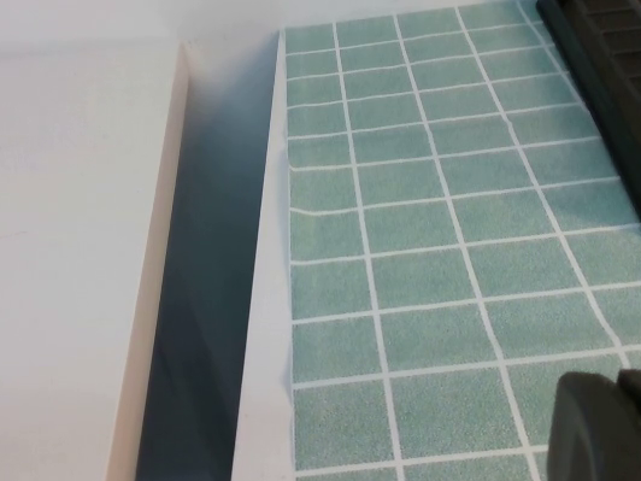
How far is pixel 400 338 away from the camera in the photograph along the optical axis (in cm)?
35.3

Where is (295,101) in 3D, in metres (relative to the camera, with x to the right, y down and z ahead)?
(-0.018, -0.100, 0.530)

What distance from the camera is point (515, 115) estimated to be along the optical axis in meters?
0.48

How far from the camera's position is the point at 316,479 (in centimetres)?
30.3

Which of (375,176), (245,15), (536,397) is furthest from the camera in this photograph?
(245,15)

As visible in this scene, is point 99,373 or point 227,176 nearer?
point 99,373

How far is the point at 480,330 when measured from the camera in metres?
0.35

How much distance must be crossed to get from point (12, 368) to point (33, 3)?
13.96 inches

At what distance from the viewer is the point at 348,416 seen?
0.32 meters

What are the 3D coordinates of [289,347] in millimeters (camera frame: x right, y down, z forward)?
(-15, 52, 356)

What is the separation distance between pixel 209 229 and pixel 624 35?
415 millimetres

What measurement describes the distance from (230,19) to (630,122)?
33.1 cm

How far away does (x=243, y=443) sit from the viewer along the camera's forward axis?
1.051 feet

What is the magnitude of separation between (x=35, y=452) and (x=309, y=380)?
122mm

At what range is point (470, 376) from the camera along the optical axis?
1.091 feet

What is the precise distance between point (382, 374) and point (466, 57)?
0.30 metres

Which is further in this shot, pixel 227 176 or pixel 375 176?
pixel 227 176

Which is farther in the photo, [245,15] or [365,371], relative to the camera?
[245,15]

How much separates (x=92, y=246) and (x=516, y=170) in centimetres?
25.4

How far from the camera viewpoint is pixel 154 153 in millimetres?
498

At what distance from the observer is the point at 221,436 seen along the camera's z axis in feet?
3.05

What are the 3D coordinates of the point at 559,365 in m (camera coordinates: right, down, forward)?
(0.111, 0.058, 0.340)

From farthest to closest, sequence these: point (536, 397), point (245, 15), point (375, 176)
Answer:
point (245, 15) > point (375, 176) > point (536, 397)
